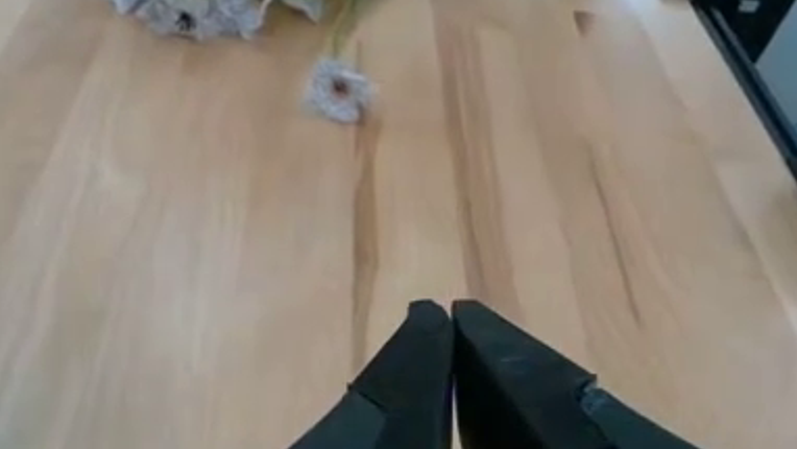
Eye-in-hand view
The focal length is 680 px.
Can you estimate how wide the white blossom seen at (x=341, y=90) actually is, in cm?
3.4 cm
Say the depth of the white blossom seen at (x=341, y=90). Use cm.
35.8 cm
